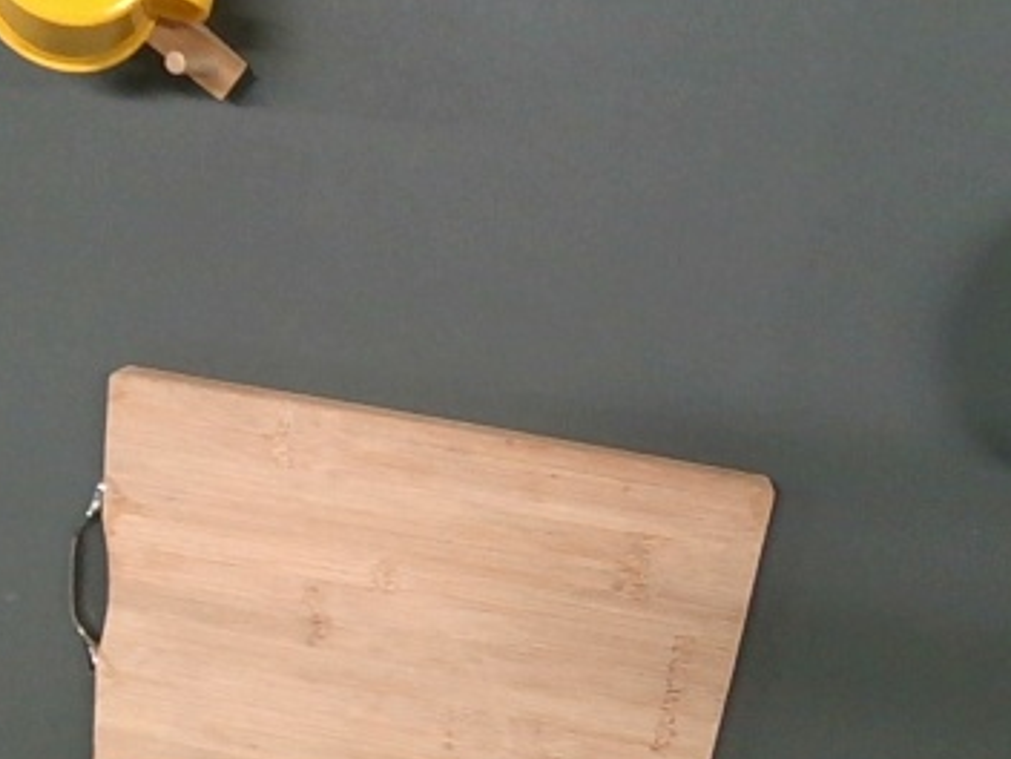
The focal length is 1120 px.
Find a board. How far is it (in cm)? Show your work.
Pixel: (392, 628)
Opposite edges: (110, 575), (729, 688)
Size in the image = √((729 - 110)² + (688 - 575)²) = 629 px
Real size ≈ 32.5 cm
Distance = focal length × real size / size in the image = 1120 × 32.5 / 629 = 57.9 cm
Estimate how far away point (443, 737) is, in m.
0.588
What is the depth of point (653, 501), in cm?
53.7
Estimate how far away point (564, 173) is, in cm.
51.4
